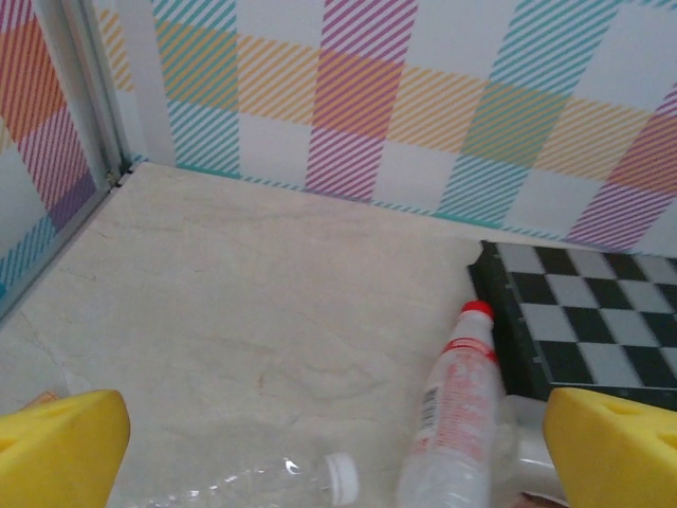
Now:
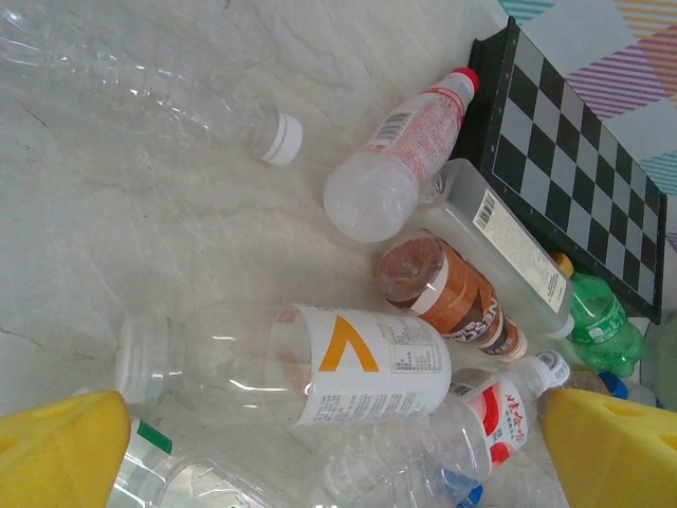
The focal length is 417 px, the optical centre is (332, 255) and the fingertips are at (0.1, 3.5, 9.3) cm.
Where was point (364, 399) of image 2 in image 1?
out of view
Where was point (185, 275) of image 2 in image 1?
out of view
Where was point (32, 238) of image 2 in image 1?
out of view
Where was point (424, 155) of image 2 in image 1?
[468, 424]
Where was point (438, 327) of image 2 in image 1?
out of view
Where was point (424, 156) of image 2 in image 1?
[469, 426]
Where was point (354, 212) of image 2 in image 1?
out of view
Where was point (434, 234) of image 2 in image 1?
[534, 496]
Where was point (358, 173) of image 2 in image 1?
[416, 483]
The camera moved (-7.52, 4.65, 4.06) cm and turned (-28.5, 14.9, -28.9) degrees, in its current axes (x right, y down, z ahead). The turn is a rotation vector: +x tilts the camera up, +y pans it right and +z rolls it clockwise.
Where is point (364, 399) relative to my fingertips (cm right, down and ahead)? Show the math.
In image 1: out of view, so can't triangulate
Depth by eye ≈ 22.1 cm
Right of the camera = (x - centre x) × depth / focal length = (364 - 332) × 22.1 / 417 = 1.7 cm
Down from the camera = (y - centre y) × depth / focal length = (399 - 255) × 22.1 / 417 = 7.6 cm
From the fingertips = (right, down, depth) - fingertips = (1.7, 7.6, 22.1) - (0.1, 3.5, 9.3) = (1.6, 4.1, 12.8) cm
Between the fingers? no
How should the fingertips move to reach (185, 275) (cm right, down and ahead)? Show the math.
In image 1: out of view, so can't triangulate
Depth by eye ≈ 23.9 cm
Right of the camera = (x - centre x) × depth / focal length = (185 - 332) × 23.9 / 417 = -8.4 cm
Down from the camera = (y - centre y) × depth / focal length = (275 - 255) × 23.9 / 417 = 1.1 cm
From the fingertips = (right, down, depth) - fingertips = (-8.4, 1.1, 23.9) - (0.1, 3.5, 9.3) = (-8.5, -2.4, 14.6) cm
Between the fingers? no
